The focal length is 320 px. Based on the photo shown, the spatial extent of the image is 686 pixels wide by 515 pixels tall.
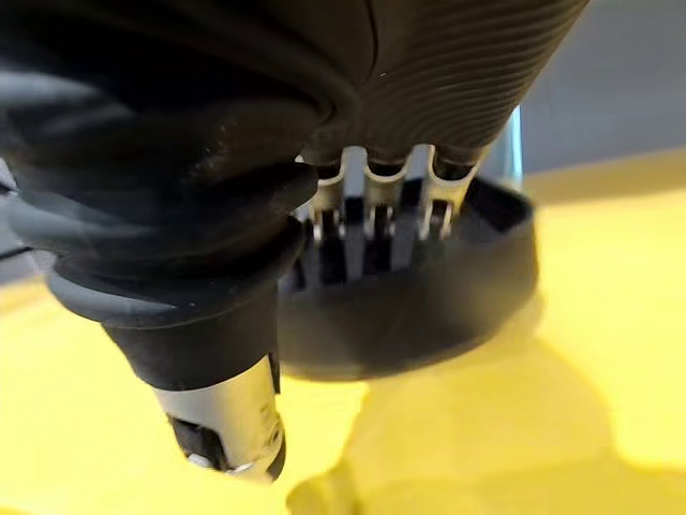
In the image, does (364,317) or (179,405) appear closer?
(179,405)

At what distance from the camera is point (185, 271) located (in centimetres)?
5.0

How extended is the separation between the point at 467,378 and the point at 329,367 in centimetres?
5.8

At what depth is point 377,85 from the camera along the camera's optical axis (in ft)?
0.21

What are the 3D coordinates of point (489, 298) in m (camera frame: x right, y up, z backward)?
(0.070, -0.013, -0.147)

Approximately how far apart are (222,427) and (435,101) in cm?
8.3

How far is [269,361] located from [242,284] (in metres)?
0.03

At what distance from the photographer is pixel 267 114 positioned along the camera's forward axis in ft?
0.16

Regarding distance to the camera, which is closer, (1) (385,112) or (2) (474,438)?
(1) (385,112)

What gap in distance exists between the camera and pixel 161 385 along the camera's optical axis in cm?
6.1

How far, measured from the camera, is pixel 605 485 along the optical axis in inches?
3.38

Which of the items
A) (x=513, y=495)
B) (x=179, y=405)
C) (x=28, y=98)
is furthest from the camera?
(x=513, y=495)

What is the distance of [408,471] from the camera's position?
0.337 ft

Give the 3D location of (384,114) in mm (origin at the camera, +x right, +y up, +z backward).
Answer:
(11, 36, -75)

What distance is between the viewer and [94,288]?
0.05m

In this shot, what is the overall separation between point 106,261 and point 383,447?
103mm

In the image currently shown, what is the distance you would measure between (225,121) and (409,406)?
0.12m

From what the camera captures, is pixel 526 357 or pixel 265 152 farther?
pixel 526 357

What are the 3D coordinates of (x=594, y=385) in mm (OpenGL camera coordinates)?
(93, -41, -115)

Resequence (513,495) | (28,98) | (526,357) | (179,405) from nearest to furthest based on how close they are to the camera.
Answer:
(28,98) → (179,405) → (513,495) → (526,357)

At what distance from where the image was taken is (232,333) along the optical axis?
0.06 metres

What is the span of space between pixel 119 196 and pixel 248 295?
23mm

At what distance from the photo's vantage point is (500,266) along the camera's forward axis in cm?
14.4
